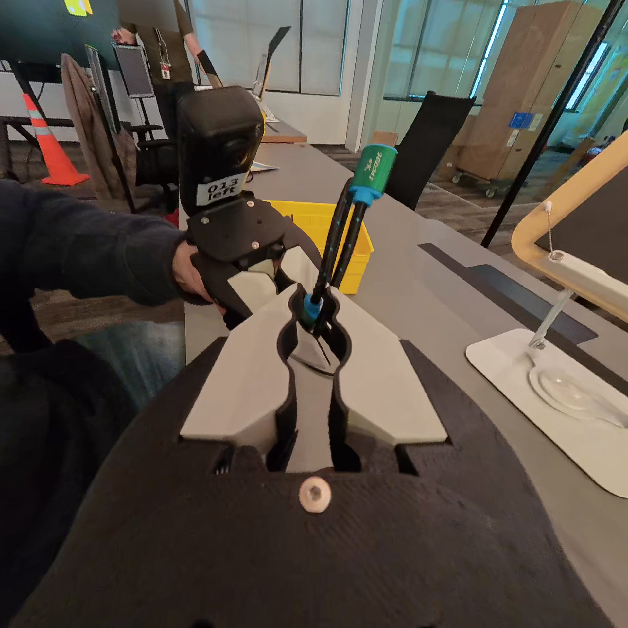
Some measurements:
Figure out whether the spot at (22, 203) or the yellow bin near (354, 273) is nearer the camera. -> The spot at (22, 203) is closer to the camera.
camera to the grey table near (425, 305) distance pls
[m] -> I'd say 0.51 m.
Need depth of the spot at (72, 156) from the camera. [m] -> 3.35 m, roughly.
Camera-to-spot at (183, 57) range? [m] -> Its depth is about 2.22 m.
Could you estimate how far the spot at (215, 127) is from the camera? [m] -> The depth is 0.13 m.
